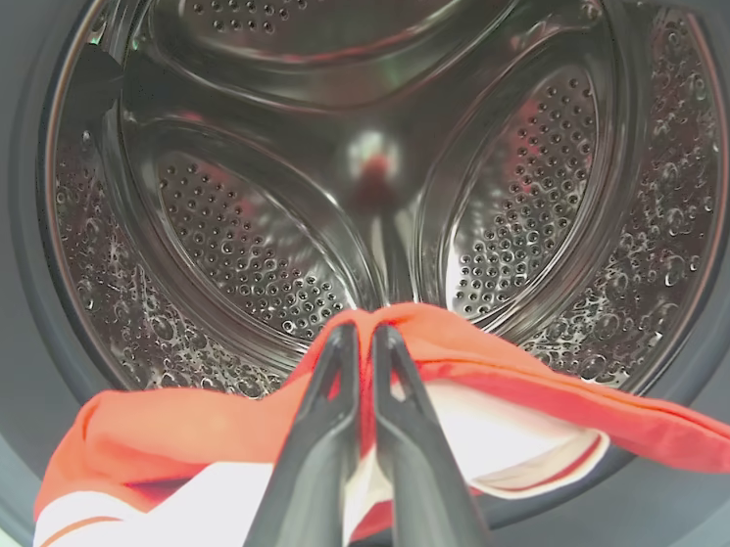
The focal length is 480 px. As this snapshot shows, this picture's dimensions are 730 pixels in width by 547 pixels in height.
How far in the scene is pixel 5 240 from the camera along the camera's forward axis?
167mm

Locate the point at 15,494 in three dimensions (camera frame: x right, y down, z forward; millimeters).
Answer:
(-126, 80, 165)

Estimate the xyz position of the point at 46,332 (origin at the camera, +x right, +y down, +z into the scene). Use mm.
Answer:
(-128, 24, 189)

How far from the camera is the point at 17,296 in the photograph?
0.565 feet

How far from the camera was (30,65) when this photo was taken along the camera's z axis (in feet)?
0.53

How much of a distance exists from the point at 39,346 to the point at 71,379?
0.02 metres

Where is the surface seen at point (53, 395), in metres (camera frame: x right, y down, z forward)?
(-0.121, 0.048, 0.182)

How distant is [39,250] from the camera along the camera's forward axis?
0.19m

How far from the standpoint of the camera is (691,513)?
0.17 metres

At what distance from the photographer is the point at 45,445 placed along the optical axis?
17.0cm

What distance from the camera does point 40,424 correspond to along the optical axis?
6.72 inches

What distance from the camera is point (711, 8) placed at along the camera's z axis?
0.494ft

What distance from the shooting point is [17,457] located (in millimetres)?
160
